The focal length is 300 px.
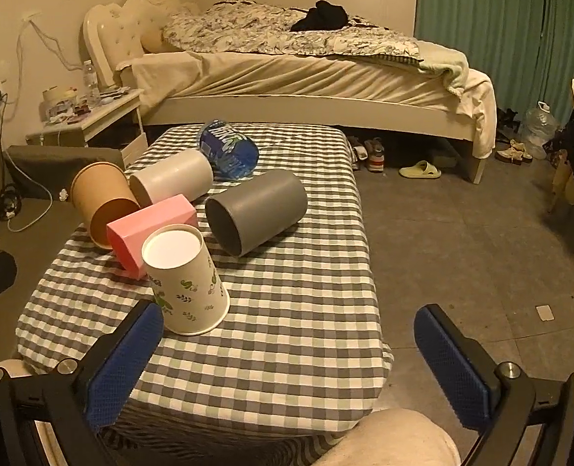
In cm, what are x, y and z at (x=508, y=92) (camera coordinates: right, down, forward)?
(235.9, -145.4, 230.5)

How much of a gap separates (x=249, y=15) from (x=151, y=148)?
1.588 meters

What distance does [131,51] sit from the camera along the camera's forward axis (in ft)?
4.385

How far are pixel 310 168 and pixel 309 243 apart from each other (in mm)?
178

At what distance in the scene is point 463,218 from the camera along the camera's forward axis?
121.0 cm

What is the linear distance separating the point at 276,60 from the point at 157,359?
1306 mm

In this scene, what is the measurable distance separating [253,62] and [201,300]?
1276mm

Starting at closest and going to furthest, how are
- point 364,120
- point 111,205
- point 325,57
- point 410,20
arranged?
point 111,205
point 325,57
point 364,120
point 410,20

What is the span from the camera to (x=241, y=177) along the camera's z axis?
18.10 inches

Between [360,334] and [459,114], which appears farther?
[459,114]

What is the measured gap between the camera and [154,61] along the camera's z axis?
1241mm

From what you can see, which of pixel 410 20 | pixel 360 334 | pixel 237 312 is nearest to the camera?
pixel 360 334

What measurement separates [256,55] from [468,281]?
1.302m

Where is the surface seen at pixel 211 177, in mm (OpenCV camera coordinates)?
(-104, -75, 400)

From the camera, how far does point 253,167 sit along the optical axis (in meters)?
0.461

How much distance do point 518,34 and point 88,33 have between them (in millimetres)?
3613

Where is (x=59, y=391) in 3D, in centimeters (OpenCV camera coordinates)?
(-5.9, 4.2, 5.4)

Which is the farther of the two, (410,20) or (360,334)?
(410,20)

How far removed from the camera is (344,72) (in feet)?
3.908

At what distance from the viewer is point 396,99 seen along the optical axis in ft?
4.058

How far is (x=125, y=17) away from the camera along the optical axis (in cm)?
122.2

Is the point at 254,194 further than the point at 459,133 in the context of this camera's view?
No

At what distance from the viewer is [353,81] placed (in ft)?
3.987
